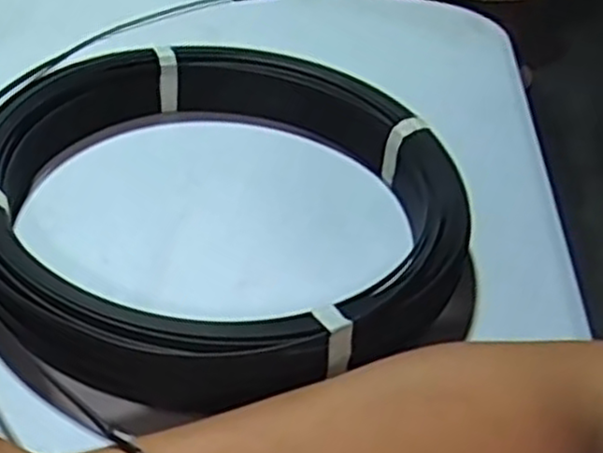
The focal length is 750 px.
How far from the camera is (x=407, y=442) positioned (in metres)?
0.288

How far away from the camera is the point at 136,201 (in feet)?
1.619

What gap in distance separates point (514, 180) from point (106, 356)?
0.328m

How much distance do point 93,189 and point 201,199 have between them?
0.074m

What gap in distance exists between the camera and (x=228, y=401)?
36.2 centimetres

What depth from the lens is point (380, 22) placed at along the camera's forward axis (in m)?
0.743

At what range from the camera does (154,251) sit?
457 mm

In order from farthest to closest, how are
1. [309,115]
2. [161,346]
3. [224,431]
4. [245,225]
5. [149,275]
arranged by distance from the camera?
1. [309,115]
2. [245,225]
3. [149,275]
4. [161,346]
5. [224,431]

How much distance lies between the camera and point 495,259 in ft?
1.599

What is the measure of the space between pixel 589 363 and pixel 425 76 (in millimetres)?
404

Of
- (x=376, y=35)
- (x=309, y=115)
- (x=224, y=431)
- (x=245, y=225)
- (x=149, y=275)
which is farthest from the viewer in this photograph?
(x=376, y=35)

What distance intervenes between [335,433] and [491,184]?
1.040 feet

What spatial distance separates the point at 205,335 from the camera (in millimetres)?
348

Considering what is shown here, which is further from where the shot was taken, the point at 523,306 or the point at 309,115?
the point at 309,115

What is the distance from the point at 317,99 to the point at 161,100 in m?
0.117

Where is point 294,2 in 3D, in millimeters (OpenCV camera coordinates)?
(-8, -223, 743)

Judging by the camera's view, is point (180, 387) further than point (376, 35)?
No

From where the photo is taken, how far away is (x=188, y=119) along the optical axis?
0.569m

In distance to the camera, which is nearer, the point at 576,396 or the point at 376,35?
the point at 576,396

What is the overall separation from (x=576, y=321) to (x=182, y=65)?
0.310 metres

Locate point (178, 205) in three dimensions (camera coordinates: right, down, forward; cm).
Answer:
(-8.4, -1.4, 50.0)

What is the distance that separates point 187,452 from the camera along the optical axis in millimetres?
283

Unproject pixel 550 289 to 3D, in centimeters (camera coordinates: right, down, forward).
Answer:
(14.6, 3.7, 46.6)
